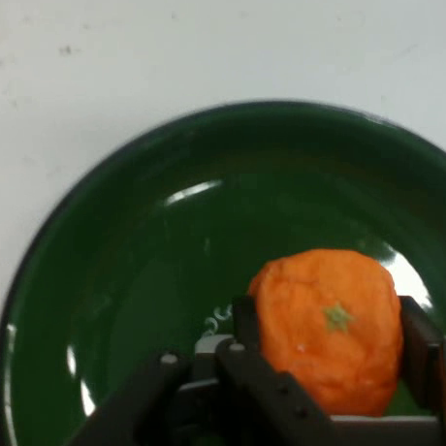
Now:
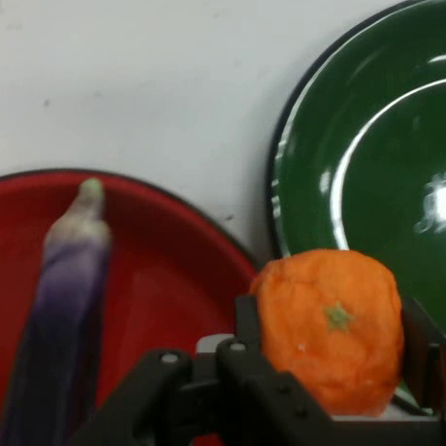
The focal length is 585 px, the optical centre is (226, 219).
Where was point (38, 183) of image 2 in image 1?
out of view
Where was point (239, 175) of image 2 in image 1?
[2, 292]
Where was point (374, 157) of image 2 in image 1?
[152, 283]
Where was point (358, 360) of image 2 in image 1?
moved
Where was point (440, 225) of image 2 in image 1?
hidden
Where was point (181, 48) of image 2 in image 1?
out of view
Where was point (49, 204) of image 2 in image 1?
out of view
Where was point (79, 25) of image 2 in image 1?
out of view
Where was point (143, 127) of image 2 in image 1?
out of view
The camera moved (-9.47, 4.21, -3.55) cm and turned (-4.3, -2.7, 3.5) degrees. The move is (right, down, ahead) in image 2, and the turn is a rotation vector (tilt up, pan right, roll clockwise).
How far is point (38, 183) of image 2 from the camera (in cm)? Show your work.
Match in image 1: out of view, so can't triangulate
Depth ≈ 28.2 cm
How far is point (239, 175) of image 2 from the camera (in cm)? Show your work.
Match in image 1: (2, 292)
Lens distortion: small
With the camera's turn undone = (2, 292) rotated by (4.3, 2.7, -3.5) degrees = (38, 259)
Parallax in x = 38 − 239 = -201 px
Pixels from centre = 38 − 226 = -188 px
Depth = (focal length × move right − pixels from centre × move ahead) / parallax = (585 × (-9.47) − (-188) × (-3.55)) / (-201) = (-5539.95 − 667.4) / (-201) = -6207.35 / (-201) = 30.9 cm
